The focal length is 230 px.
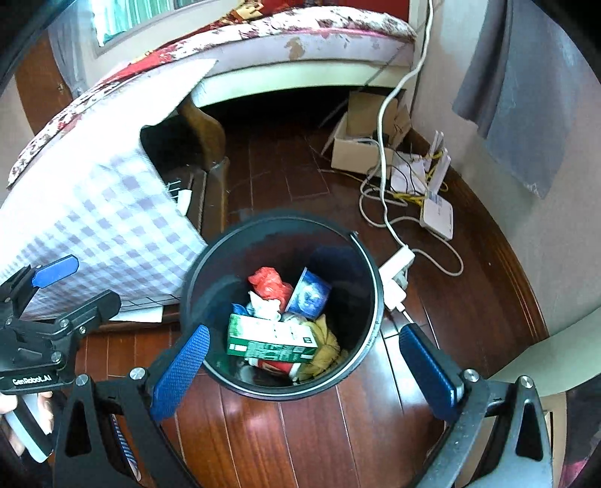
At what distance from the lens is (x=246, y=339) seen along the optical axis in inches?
11.37

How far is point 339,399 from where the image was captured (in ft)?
1.268

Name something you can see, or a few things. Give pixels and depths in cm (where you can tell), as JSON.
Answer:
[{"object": "white router", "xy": [437, 214], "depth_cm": 56.7}, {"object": "red bag", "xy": [269, 285], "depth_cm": 36.6}, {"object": "dark wood floor", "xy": [300, 442], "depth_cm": 34.1}, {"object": "grey towel", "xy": [526, 98]}, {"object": "floral-covered bed", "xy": [310, 30]}, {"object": "open box", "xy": [360, 146], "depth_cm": 63.6}]

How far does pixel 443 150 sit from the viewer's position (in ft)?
1.768

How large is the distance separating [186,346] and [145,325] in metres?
0.439

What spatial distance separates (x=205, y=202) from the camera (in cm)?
57.0

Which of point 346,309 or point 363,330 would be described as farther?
point 346,309

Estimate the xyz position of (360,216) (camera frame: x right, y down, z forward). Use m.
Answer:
(0.159, -0.118, 0.621)

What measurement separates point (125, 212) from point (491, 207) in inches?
32.07

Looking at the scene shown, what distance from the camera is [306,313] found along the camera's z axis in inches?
14.27

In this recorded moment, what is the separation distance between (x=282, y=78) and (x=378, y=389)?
87.1 cm

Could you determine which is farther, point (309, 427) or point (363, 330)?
point (309, 427)

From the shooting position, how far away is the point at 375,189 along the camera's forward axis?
67.2 centimetres

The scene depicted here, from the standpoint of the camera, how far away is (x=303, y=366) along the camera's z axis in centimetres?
33.3

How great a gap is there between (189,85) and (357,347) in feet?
1.485

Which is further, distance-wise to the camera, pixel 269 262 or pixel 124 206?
pixel 269 262

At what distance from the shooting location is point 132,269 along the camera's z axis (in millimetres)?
238

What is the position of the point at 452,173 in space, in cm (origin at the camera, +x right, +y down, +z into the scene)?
(51.8, -29.7, 63.6)
